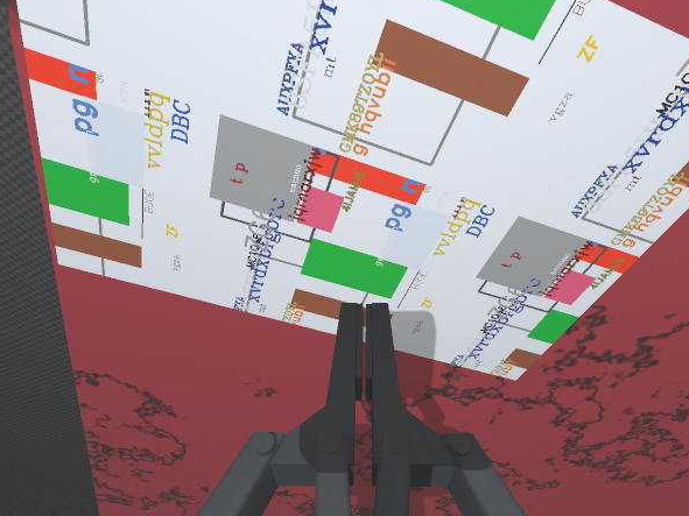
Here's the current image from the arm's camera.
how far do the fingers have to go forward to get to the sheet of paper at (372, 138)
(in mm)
About 75mm, forward only.

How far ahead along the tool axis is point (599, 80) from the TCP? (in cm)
Estimated 7.3cm.

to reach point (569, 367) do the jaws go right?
Yes

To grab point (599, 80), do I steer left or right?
Should be right.

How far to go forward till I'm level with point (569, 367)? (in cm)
Around 6.8cm forward.

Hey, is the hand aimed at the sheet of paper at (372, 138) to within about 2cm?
No

